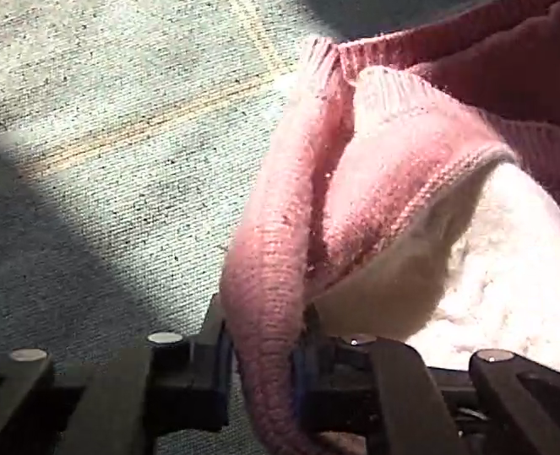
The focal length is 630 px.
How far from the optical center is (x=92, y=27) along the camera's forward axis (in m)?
0.23

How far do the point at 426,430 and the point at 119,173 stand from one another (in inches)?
6.72

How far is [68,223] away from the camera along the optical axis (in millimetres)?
217

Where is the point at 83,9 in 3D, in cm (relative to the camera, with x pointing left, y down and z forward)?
(8.0, -8.7, 23.5)

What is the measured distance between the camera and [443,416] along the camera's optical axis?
0.08 metres

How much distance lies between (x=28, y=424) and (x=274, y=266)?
62 millimetres

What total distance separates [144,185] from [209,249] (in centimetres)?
3.3

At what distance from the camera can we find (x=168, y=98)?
0.755 feet

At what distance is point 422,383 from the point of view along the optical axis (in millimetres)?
90

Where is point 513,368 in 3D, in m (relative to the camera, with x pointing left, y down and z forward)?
(-0.038, 0.024, 0.097)

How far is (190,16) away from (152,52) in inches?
0.86

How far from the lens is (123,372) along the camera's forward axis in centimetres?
9.2

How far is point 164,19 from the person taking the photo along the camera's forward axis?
237 mm

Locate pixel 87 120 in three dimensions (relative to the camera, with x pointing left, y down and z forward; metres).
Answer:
(0.072, -0.039, 0.225)

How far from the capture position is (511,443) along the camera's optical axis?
0.08 metres

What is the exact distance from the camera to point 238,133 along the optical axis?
0.23 m
